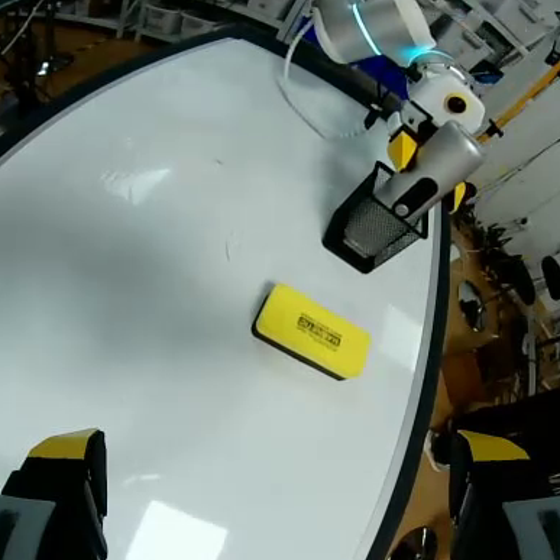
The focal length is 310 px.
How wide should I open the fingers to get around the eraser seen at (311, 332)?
5.2 cm
